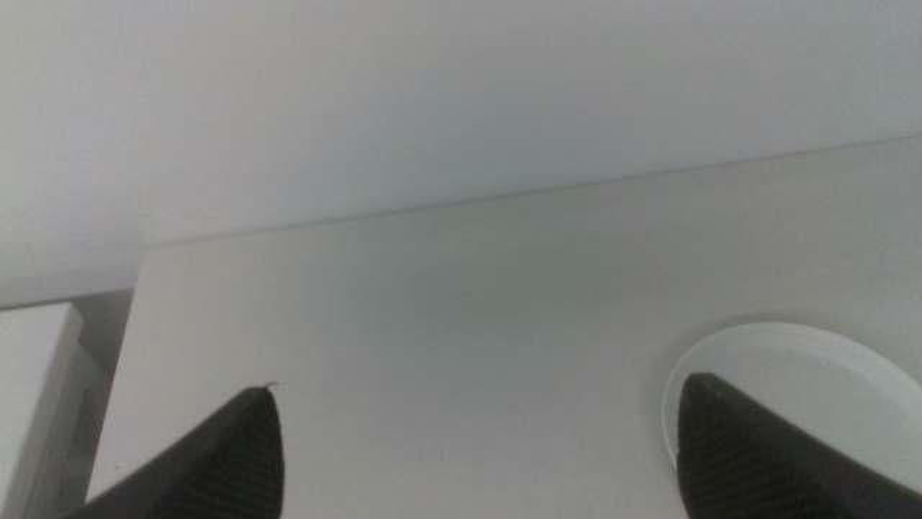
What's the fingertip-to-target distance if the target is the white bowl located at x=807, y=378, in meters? 0.441 m
